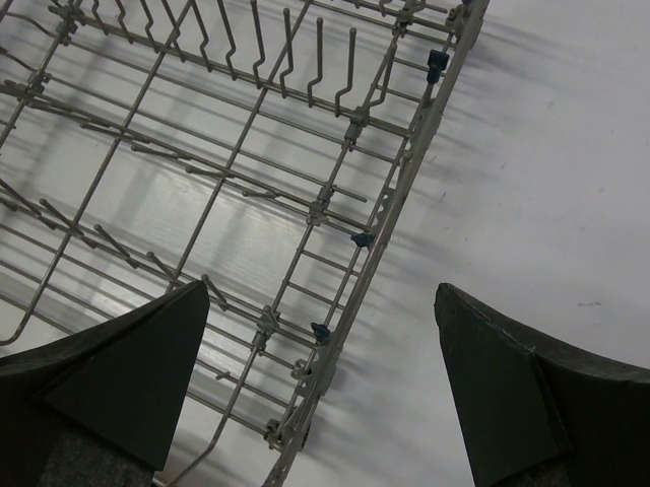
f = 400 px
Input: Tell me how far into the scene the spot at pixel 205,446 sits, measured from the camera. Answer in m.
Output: 0.336
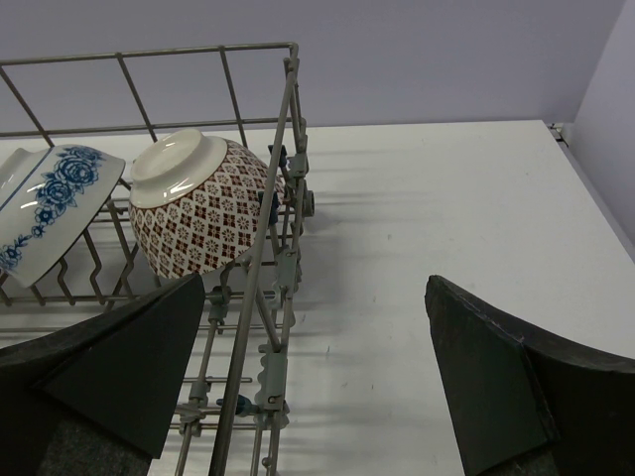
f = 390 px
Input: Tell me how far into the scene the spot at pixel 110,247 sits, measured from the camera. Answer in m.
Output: 0.389
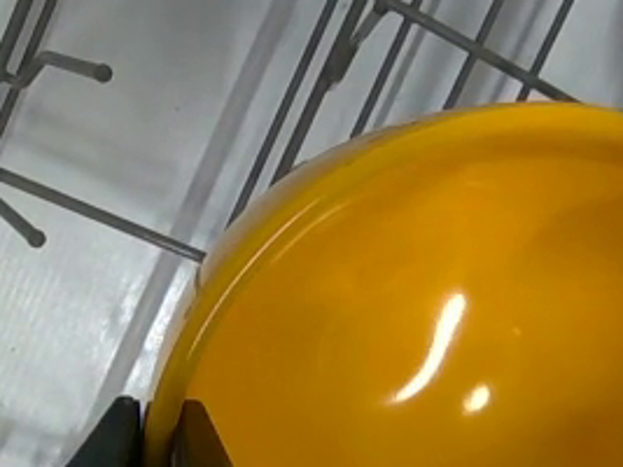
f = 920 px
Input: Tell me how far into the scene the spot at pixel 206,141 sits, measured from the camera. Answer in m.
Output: 0.349
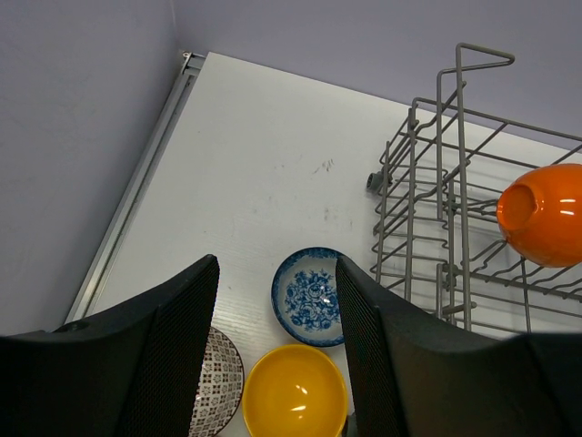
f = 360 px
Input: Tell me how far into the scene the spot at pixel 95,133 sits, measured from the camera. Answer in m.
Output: 0.426
